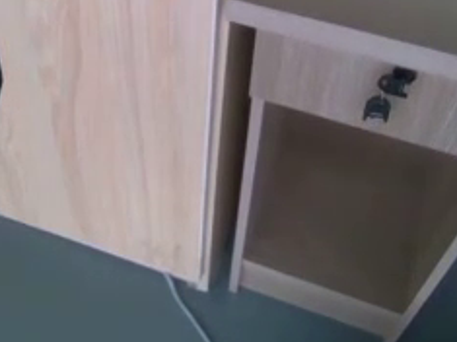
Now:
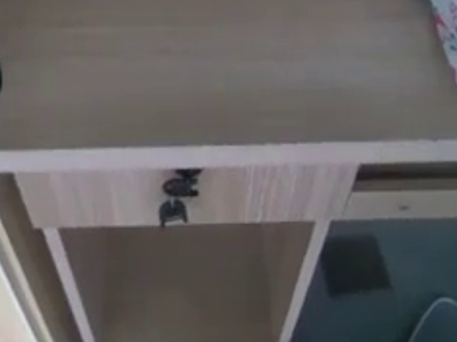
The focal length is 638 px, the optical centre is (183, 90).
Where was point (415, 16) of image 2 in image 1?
out of view
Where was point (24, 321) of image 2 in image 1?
[201, 186]
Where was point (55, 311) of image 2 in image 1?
[223, 195]
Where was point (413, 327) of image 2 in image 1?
out of view
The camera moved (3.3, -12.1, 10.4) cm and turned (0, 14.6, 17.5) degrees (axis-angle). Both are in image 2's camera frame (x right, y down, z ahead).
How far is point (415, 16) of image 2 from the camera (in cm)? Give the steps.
In image 1: out of view, so can't triangulate
Depth by eye ≈ 57.6 cm
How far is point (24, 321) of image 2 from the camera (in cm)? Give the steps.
In image 1: (201, 186)
Lens distortion: small
Without the rotation = (201, 186) rotated by (0, -14.6, -17.5) degrees = (68, 203)
Parallax in y = 203 - 321 = -118 px
Pixels from centre = 203 - 90 = 113 px
Depth = (focal length * move down - pixels from centre * move ahead) / parallax = (638 * (-12.1) - 113 * 10.4) / (-118) = (-7719.8 - 1175.2) / (-118) = -8895 / (-118) = 75.4 cm
